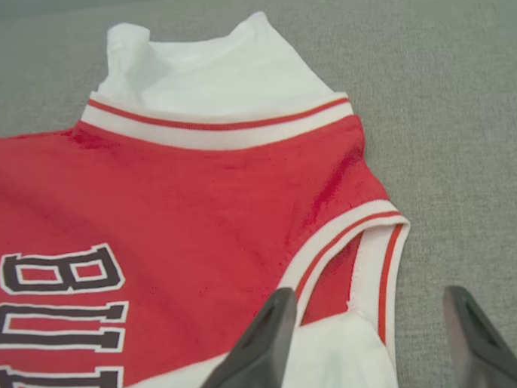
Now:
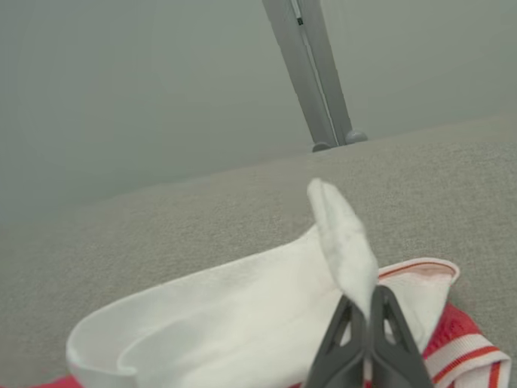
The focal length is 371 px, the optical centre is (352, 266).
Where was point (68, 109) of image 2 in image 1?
out of view
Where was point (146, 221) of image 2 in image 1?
[41, 52]
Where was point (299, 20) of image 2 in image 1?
out of view
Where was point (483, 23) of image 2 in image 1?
out of view
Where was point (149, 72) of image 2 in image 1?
out of view
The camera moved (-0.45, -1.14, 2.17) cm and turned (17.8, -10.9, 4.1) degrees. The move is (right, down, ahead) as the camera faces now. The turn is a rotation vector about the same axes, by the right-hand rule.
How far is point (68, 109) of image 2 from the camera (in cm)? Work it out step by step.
Match in image 1: out of view, so can't triangulate
Depth by eye ≈ 58.6 cm
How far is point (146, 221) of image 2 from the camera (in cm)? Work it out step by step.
Match in image 1: (41, 52)
Lens distortion: too large to triangulate
Depth by eye ≈ 32.3 cm
